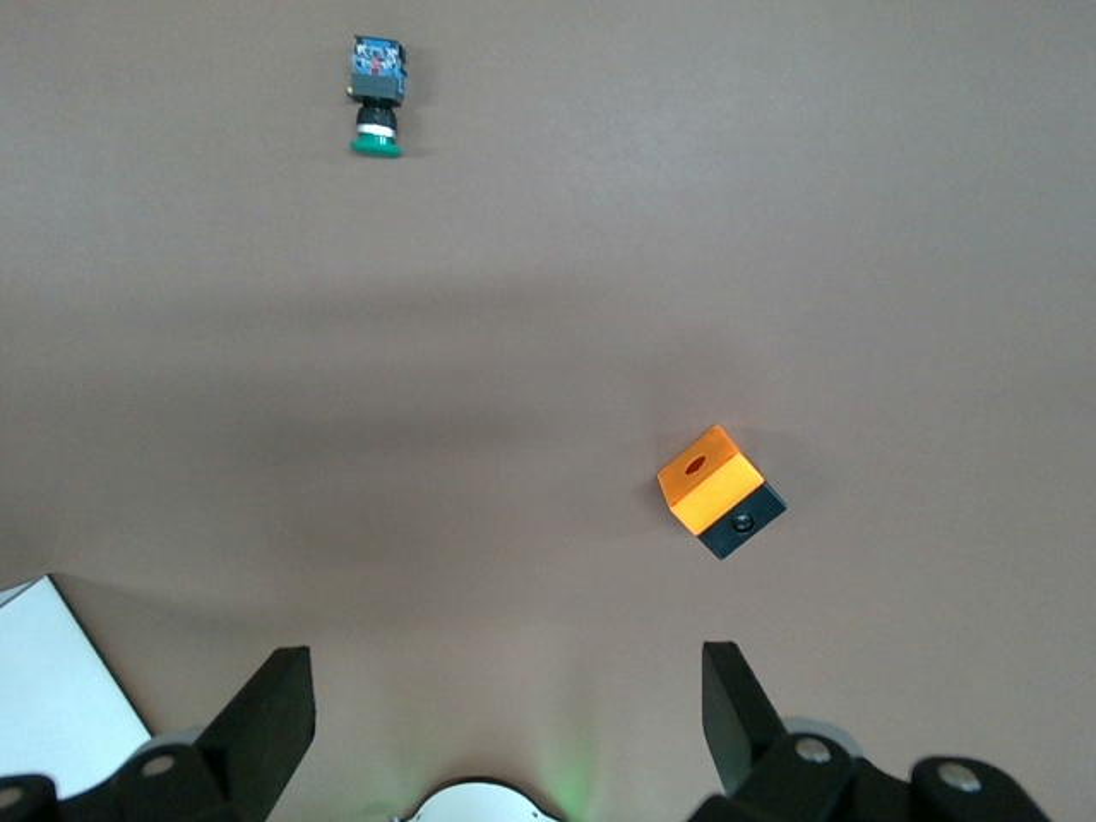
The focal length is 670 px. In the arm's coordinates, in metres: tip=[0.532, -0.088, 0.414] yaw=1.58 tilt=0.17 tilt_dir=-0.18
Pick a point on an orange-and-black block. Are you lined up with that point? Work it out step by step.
Orange-and-black block: at (721, 497)
Spot straight below the gripper: (549, 344)
Offset right in the image ≈ 0.138 m
Offset up in the image ≈ -0.111 m
Image right, in the arm's axes = (cos(yaw), sin(yaw)) = (cos(1.58), sin(1.58)) = (-0.009, 1.000)
Image up, in the arm's axes = (-sin(yaw), cos(yaw)) = (-1.000, -0.009)
Move = offset right × image right + offset up × image up = 0.138 × (-0.009, 1.000) + (-0.111) × (-1.000, -0.009) = (0.110, 0.139) m
Target = tip + move = (0.532, -0.088) + (0.110, 0.139) = (0.642, 0.051) m
Distance to move = √(0.110² + 0.139²) = 0.177 m
Lined up (within 0.02 m)? 0.177 ≥ 0.02, so no
